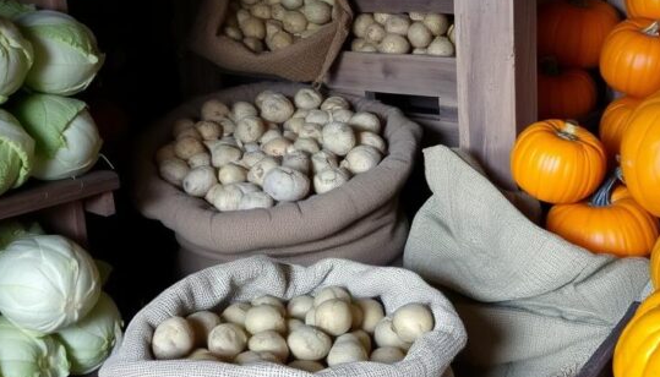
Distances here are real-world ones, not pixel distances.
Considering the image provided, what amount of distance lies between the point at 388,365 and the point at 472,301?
783 mm

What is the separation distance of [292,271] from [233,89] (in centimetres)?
116

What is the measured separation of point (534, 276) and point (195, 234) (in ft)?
2.99

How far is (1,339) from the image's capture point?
7.04 feet

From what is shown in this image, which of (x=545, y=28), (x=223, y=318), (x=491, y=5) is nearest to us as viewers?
(x=223, y=318)

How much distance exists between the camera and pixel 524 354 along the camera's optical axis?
2.28 m

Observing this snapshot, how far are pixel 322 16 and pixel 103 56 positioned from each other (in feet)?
3.26

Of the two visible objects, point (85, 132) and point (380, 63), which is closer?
point (85, 132)

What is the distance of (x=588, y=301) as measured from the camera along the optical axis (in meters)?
2.23

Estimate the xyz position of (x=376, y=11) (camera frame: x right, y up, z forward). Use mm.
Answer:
(152, 572, 3070)

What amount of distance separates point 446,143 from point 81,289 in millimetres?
1301

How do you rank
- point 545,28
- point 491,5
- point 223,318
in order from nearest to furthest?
point 223,318
point 491,5
point 545,28

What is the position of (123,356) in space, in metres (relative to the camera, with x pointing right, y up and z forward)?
(-0.39, -0.32, 1.85)

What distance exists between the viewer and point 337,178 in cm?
264

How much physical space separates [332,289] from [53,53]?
0.80 m

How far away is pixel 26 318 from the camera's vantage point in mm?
2114

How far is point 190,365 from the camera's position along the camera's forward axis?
5.56ft

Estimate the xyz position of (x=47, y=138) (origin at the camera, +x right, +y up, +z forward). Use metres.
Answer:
(-0.62, 0.11, 2.16)

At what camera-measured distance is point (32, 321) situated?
2.12 m

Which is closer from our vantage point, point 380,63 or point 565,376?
point 565,376

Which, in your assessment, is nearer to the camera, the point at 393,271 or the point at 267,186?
the point at 393,271

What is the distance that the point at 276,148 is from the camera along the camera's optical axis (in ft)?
9.34

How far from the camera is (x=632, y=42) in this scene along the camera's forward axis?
8.77ft
